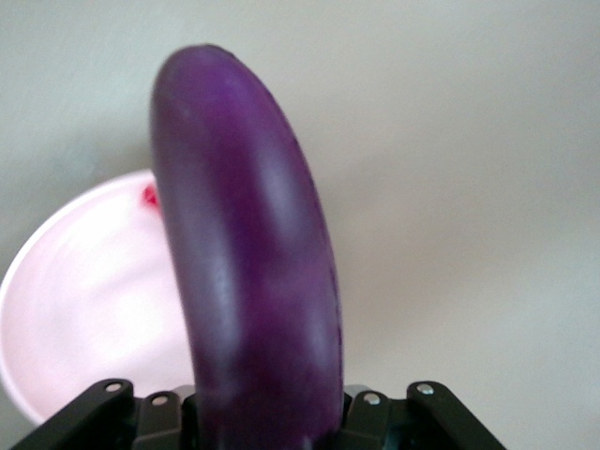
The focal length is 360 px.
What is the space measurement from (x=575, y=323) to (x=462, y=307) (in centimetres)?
19.5

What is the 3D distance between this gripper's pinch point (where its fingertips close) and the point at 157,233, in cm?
12.0

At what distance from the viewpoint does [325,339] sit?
13.7 cm

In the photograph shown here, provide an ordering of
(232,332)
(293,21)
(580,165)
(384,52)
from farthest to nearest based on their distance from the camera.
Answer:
1. (580,165)
2. (384,52)
3. (293,21)
4. (232,332)

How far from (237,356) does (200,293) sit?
30 millimetres

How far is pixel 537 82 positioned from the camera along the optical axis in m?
0.319

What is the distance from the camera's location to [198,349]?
145 millimetres

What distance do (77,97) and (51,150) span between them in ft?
0.109

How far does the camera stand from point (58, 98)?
0.197m

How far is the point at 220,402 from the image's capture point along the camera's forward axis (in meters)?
0.118

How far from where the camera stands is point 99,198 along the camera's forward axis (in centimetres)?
20.4

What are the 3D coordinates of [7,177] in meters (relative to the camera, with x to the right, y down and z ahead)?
(-0.162, -0.028, 0.197)

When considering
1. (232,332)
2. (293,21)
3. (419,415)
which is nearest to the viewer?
(419,415)

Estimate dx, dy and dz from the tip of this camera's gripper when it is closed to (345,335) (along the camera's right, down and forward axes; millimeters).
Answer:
(47, 29, 148)

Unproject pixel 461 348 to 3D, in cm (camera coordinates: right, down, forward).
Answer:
(16.4, 12.3, 37.2)

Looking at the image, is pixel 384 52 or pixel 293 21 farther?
pixel 384 52

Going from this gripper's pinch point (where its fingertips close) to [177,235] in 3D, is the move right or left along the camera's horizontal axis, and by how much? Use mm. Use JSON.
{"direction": "left", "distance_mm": 41}

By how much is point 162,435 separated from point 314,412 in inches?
1.83

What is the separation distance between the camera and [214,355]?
13.4cm

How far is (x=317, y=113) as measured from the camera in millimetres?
253

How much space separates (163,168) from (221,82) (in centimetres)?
4.1

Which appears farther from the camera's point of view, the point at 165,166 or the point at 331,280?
the point at 331,280

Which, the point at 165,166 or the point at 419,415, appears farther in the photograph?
the point at 165,166

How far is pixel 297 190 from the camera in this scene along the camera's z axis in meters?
0.148

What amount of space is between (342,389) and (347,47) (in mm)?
219

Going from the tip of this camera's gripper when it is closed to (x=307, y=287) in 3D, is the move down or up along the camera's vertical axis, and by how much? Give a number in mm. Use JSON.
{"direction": "up", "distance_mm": 40}

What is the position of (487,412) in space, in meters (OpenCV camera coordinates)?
(0.215, 0.214, 0.418)
